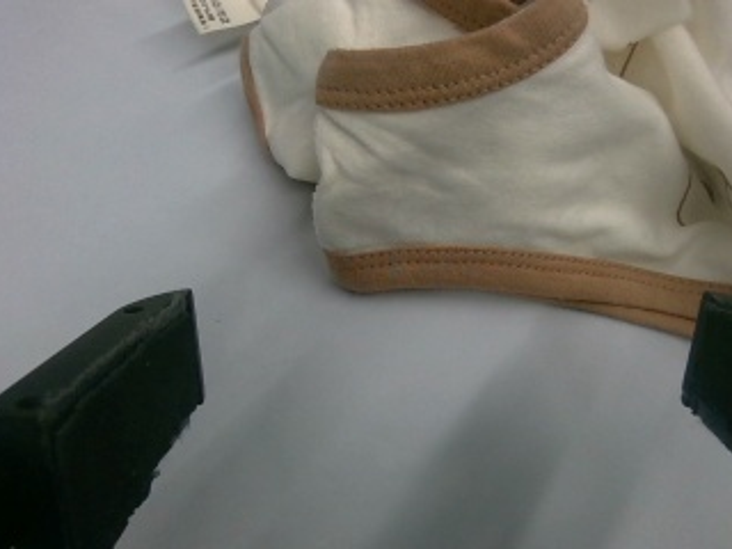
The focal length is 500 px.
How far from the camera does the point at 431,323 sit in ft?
0.445

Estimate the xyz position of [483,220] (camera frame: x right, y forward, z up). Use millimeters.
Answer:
(31, 128, 14)

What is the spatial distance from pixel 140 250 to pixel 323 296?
0.050 metres

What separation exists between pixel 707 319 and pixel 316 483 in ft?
0.280

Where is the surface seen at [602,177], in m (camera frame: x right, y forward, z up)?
(0.063, 0.129, 0.026)

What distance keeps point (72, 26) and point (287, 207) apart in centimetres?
10.4

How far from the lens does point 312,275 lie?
0.455 feet

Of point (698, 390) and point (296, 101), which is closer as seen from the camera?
point (698, 390)

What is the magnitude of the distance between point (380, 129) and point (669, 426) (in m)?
0.110

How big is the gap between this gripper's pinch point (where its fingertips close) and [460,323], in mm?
27

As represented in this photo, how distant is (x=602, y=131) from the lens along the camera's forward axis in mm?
122

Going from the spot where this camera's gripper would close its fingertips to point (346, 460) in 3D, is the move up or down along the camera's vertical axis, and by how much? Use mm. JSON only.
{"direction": "down", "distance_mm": 36}

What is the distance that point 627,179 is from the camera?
0.130 m

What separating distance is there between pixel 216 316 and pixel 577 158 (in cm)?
10.1

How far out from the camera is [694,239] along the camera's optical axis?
0.452ft

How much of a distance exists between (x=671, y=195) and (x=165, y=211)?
14.2 centimetres

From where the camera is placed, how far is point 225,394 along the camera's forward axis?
12.1cm

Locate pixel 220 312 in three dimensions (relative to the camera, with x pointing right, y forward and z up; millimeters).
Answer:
(-37, 130, -10)

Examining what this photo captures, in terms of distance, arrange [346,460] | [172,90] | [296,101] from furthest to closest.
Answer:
[172,90] → [296,101] → [346,460]

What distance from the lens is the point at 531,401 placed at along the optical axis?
128 mm

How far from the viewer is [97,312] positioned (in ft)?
0.416

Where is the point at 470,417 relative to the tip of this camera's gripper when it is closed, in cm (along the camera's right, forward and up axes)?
(0.9, 1.2, -2.9)

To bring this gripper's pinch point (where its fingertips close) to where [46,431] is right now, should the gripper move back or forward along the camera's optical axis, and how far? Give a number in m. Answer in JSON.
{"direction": "back", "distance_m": 0.061}

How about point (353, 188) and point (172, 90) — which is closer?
point (353, 188)

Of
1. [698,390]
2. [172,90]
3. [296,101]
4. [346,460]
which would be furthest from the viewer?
[172,90]

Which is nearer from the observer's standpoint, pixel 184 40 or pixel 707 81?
pixel 707 81

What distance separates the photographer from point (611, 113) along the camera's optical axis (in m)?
0.119
